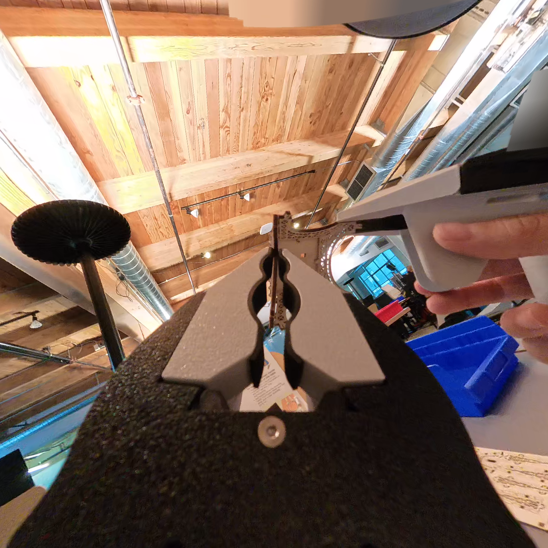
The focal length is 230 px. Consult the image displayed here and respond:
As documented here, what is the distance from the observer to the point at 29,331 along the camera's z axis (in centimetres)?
369.9

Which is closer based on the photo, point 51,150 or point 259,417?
point 259,417

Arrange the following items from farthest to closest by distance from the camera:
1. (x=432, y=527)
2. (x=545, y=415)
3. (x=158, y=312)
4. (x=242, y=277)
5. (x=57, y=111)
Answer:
1. (x=158, y=312)
2. (x=57, y=111)
3. (x=545, y=415)
4. (x=242, y=277)
5. (x=432, y=527)

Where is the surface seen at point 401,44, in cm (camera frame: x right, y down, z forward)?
(139.4, -250.4, 251.0)

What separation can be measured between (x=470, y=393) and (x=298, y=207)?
4372 mm

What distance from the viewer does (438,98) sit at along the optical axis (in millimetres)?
2861

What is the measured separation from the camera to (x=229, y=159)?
9.595 ft

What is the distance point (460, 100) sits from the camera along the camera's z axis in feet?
14.312

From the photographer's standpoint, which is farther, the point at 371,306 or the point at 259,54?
the point at 371,306

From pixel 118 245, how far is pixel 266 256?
130.9 cm

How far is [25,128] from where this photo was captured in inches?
47.63

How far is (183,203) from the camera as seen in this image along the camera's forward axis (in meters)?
3.221

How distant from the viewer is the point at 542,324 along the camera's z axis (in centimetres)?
11.6

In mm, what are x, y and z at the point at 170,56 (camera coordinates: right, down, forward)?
(-722, -1510, 1600)

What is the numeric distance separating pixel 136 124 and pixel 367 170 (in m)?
3.220

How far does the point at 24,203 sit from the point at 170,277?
115.33 inches

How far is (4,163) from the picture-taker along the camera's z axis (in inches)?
57.64

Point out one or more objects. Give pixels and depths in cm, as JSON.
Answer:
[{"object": "arched lattice panel", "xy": [311, 237], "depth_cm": 15.7}, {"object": "blue bin", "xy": [468, 364], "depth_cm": 55.3}, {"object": "thin laser-cut wooden panel", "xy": [276, 284], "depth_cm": 14.0}, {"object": "black round-topped stand", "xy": [71, 231], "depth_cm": 96.9}, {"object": "punched-out wooden sheet", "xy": [519, 480], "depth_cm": 26.1}]
